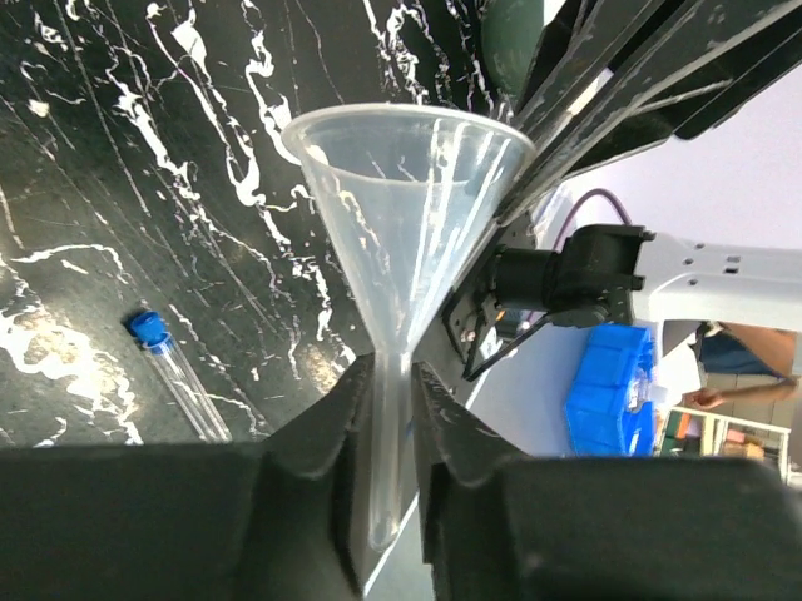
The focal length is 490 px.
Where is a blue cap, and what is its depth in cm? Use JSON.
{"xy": [148, 326], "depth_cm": 22.8}
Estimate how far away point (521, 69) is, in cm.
43.8
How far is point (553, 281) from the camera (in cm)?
45.7
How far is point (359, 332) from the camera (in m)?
0.364
